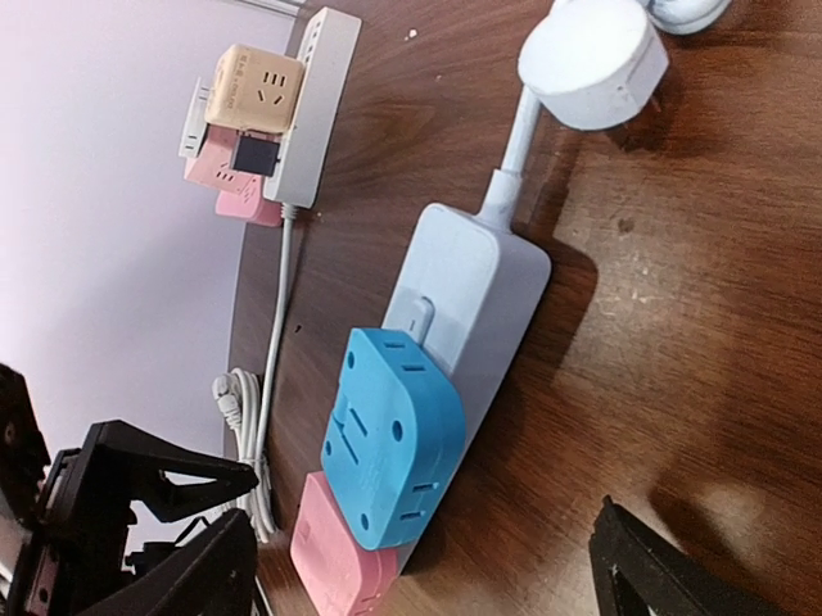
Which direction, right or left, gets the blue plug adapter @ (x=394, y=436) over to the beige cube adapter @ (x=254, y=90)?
left

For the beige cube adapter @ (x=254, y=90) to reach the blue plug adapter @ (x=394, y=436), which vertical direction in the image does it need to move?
down

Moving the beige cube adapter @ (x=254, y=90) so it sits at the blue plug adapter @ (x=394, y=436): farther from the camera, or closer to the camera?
closer

